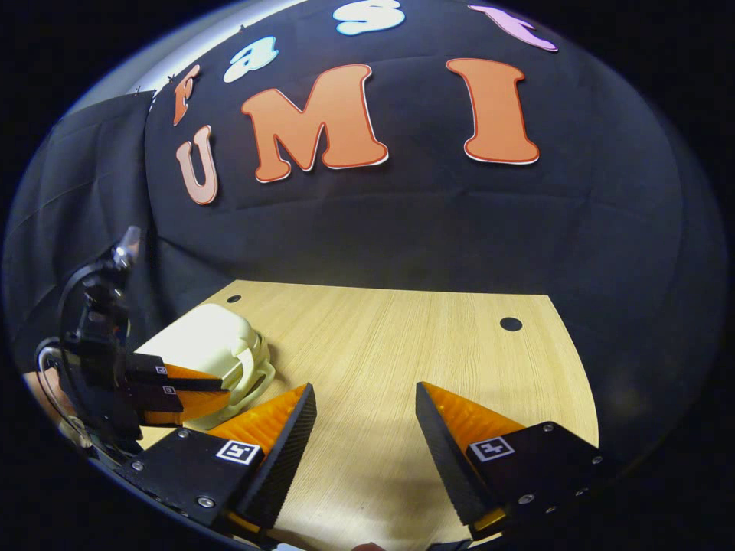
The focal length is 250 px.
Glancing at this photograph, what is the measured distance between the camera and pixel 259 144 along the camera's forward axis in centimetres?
51.5

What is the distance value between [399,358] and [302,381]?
19.7 cm

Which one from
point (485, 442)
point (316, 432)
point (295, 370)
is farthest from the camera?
point (295, 370)

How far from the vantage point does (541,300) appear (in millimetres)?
564

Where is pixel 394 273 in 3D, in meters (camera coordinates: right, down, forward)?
(0.072, -0.007, 0.660)

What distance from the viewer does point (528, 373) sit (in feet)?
1.196

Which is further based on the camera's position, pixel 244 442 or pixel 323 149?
pixel 323 149

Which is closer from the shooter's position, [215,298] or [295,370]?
[295,370]

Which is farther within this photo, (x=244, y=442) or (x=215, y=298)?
(x=215, y=298)

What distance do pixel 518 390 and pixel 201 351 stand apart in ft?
1.722

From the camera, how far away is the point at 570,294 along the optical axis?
52.2 centimetres

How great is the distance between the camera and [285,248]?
70.1cm

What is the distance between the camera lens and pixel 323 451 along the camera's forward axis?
28.1 centimetres

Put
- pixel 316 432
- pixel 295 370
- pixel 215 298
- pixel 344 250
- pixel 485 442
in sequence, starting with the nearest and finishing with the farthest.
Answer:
pixel 485 442 → pixel 316 432 → pixel 295 370 → pixel 344 250 → pixel 215 298

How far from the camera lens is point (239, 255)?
770 mm

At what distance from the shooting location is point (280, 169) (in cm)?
54.7

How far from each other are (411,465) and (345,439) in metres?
0.112

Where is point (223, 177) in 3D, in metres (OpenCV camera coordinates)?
(-0.412, -0.337, 0.601)

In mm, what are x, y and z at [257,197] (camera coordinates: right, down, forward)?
(-293, -250, 613)

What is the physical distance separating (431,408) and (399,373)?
0.341 metres

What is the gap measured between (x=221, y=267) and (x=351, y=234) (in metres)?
0.553

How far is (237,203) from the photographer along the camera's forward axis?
64.1 centimetres

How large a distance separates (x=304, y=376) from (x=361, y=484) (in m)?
0.270
